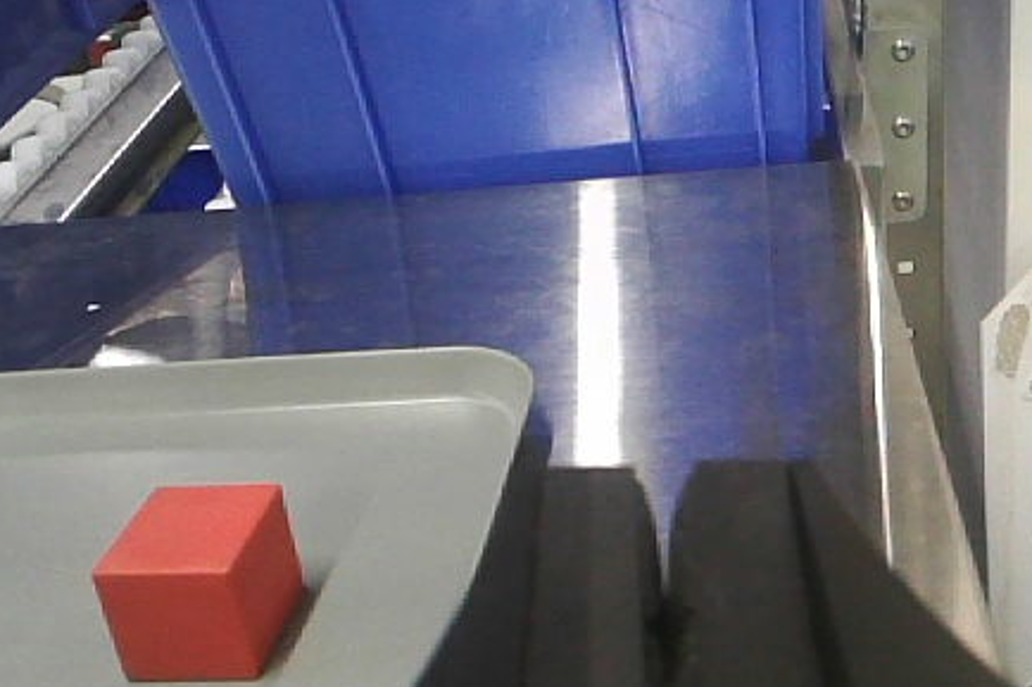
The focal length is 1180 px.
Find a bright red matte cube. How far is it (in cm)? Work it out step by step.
Position in the image: (196, 581)
Edge pixels: (96, 588), (300, 579)
Apparent size = sqrt((300 - 96)**2 + (588 - 579)**2) = 204 px
Real size ~ 5.3 cm
Distance = focal length * real size / apparent size = 1180 * 5.3 / 204 = 30.7 cm
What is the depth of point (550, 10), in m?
0.59
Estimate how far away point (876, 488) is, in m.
0.36
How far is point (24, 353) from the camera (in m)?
0.51
